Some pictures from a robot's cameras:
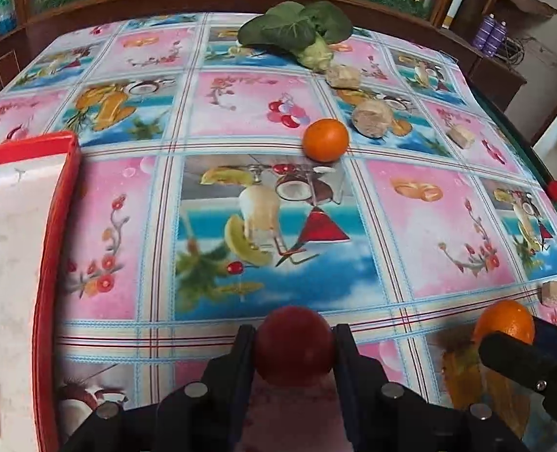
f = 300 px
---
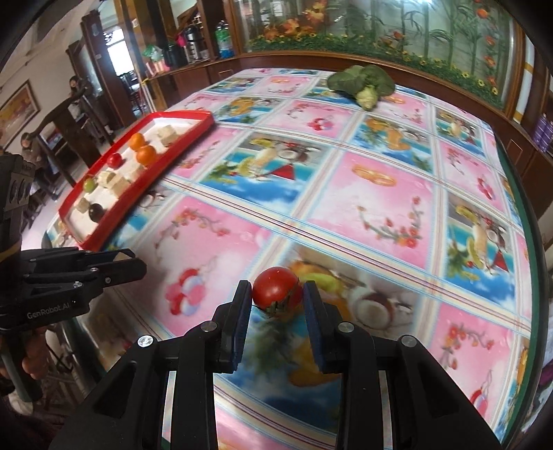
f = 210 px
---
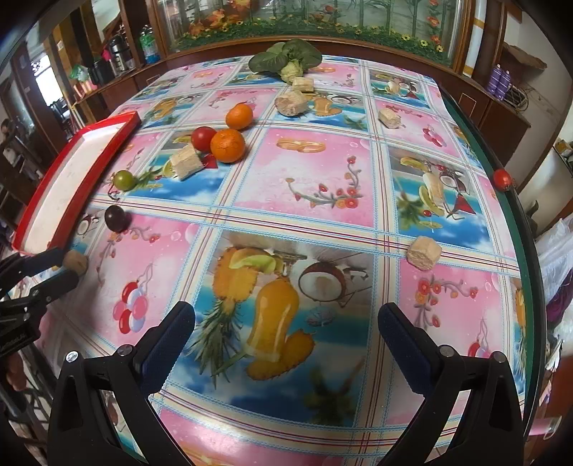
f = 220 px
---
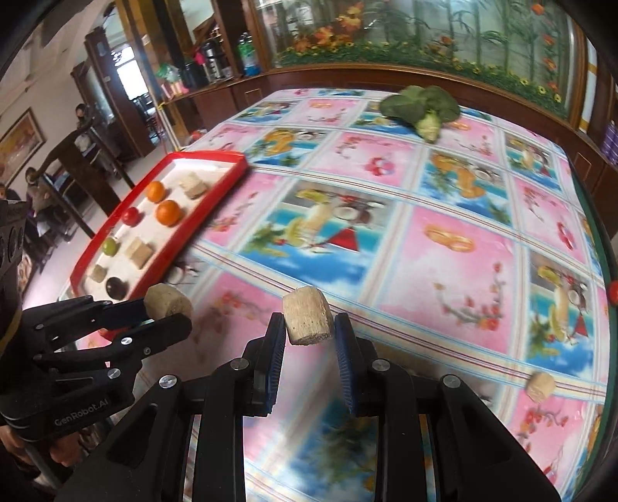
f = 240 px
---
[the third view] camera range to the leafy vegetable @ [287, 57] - 29.1cm
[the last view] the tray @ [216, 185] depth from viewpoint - 26.2cm
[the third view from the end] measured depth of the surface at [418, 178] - 21.1cm
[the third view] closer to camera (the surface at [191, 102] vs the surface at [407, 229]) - the surface at [407, 229]
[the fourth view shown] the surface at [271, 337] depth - 9.2cm
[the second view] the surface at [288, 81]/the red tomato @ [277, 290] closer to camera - the red tomato @ [277, 290]
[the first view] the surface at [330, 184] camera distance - 21.6cm
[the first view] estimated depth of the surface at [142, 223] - 17.4cm
